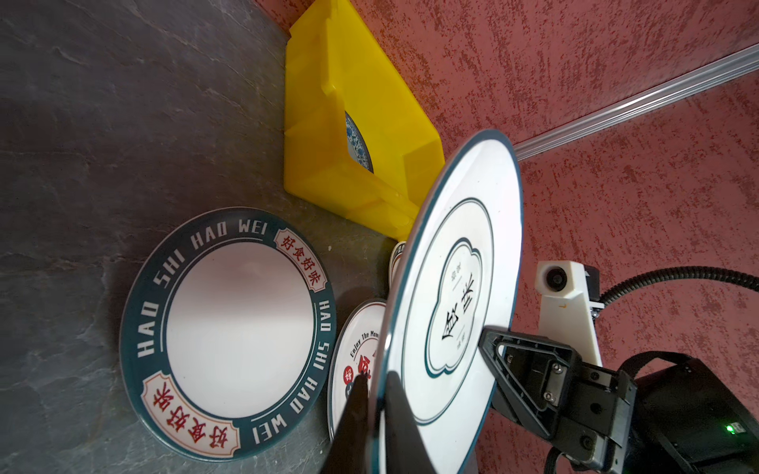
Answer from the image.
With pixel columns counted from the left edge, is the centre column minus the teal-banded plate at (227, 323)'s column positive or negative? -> Positive
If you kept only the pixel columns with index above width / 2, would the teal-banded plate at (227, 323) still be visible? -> No
